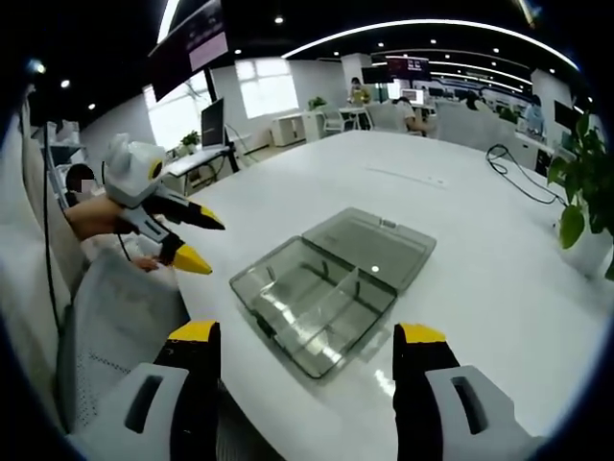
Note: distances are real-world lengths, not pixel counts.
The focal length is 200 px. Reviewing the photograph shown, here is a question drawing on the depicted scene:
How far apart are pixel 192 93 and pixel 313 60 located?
348.2cm

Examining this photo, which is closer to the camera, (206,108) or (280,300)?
(280,300)

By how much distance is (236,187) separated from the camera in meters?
0.648

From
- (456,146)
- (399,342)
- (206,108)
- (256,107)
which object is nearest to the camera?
(399,342)

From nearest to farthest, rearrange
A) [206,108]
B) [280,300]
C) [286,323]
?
[286,323]
[280,300]
[206,108]

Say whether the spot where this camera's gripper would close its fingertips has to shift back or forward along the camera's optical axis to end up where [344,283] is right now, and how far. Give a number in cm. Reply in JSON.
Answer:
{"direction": "forward", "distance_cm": 8.1}

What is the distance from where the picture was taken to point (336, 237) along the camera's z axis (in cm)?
29.7

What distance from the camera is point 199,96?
10.408ft

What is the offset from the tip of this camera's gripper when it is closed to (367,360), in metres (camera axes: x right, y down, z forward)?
(0.045, 0.041, 0.013)

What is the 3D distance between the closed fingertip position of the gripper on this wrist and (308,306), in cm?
11.9

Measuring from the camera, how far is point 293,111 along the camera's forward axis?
4.729m

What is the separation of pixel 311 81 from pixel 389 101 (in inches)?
160.48

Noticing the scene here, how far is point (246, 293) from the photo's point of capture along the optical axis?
255 millimetres

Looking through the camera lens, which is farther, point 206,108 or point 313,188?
point 206,108

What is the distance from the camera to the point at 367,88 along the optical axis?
10.600 ft

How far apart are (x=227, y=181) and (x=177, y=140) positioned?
4.097 m

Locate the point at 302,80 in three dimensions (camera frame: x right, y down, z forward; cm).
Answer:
(-14.1, -427.7, 442.5)

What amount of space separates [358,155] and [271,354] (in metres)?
0.703

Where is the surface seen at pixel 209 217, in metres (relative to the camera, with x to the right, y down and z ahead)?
(-0.144, -0.026, 0.273)

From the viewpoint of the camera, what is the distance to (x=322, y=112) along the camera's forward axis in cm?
325.9

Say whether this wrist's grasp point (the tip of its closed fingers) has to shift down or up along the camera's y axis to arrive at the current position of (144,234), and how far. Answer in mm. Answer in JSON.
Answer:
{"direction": "up", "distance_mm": 62}

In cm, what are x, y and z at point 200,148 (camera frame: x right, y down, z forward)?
(-165.1, -132.8, 259.6)

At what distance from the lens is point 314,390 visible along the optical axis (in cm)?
15.7

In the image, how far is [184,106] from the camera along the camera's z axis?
10.432 feet

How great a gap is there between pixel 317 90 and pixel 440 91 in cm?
364.8

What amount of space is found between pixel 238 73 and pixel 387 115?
4052 mm

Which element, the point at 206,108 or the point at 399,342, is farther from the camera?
the point at 206,108
